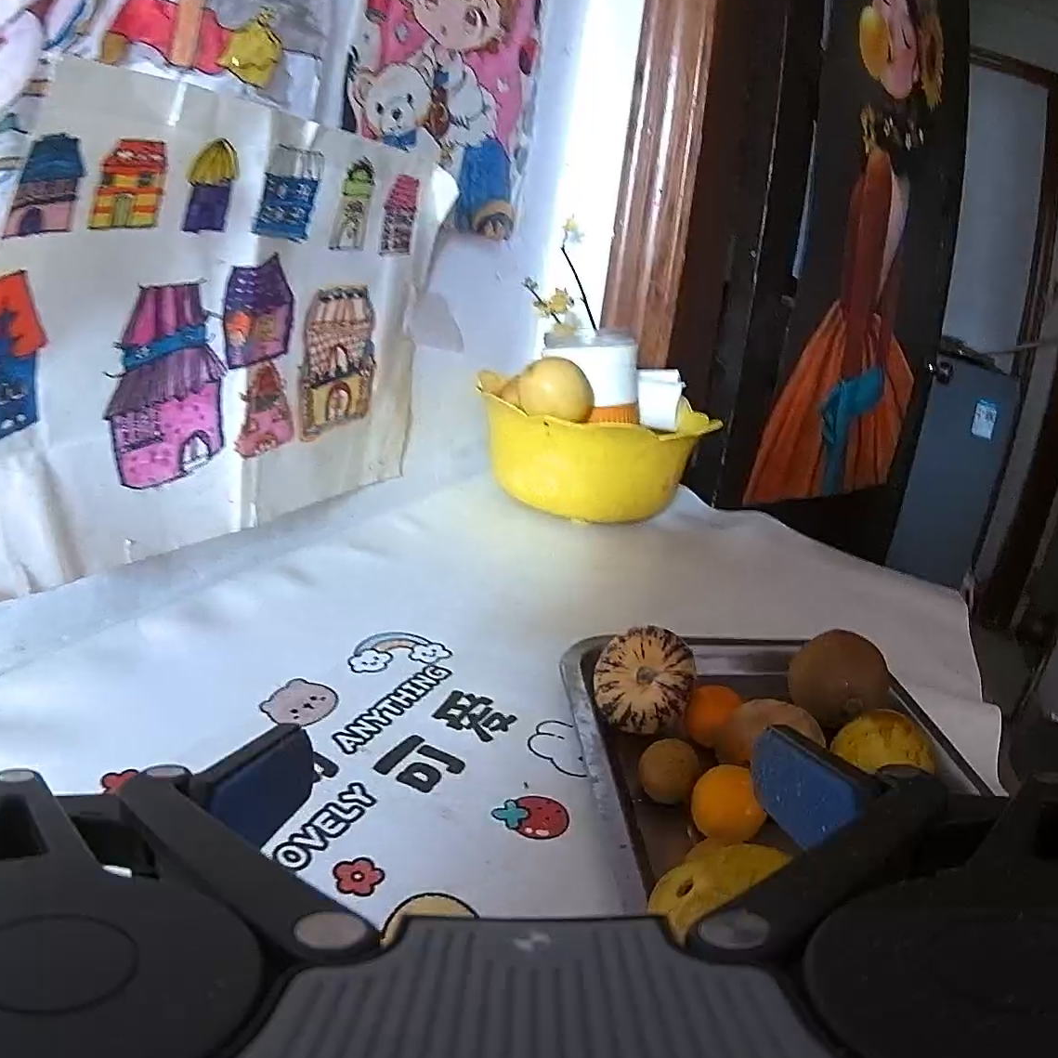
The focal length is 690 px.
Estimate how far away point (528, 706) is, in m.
0.340
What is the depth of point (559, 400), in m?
0.500
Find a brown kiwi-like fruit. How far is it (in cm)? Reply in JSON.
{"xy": [839, 677], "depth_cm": 32.5}
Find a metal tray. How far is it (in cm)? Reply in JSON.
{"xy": [583, 710], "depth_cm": 32.2}
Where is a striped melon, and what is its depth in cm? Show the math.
Location: (644, 679)
Edge pixels: (645, 626), (645, 735)
Size in the image = 735 − 626 = 109 px
True size ≈ 5.1 cm
Distance from the camera = focal length × true size / size in the image = 690 × 5.1 / 109 = 32.3 cm
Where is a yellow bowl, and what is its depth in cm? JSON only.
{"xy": [581, 468], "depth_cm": 53.1}
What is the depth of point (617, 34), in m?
0.547
